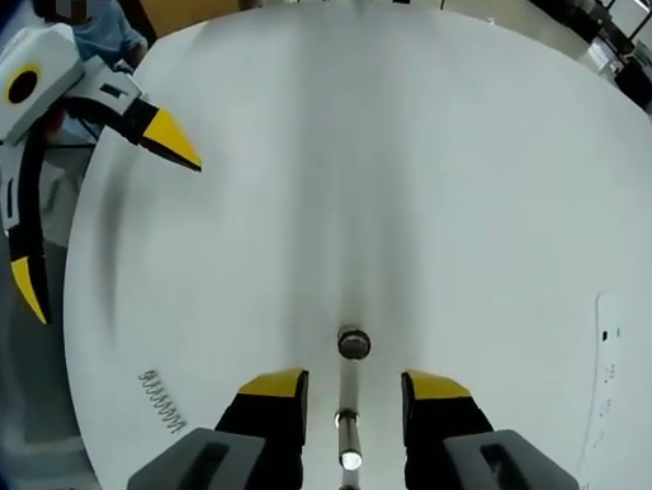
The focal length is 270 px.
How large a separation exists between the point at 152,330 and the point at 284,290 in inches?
4.62

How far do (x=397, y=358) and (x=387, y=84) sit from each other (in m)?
0.241

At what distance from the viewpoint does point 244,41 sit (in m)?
0.258

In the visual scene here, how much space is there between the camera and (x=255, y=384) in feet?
0.297

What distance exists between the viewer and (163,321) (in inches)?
6.93

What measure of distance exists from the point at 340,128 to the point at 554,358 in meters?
0.272

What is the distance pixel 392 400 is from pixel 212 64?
38.2 cm

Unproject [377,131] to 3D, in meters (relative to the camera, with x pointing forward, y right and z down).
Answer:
(0.208, 0.041, -0.096)

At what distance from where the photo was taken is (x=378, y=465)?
0.143 m

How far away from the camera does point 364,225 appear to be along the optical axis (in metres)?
0.188

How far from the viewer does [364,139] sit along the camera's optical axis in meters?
0.207

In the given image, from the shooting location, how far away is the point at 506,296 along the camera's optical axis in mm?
169

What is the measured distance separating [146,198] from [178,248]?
6.7cm

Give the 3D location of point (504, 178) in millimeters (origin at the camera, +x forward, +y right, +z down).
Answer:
(194, 155, -61)

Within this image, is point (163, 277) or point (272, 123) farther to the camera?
point (272, 123)

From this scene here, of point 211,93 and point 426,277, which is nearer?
point 426,277

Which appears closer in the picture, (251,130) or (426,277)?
(426,277)

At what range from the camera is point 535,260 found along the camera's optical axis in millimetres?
174

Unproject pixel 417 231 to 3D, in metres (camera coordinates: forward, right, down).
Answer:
(0.185, 0.066, -0.010)

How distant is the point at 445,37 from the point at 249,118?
0.279m

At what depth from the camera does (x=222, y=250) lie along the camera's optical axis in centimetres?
18.8
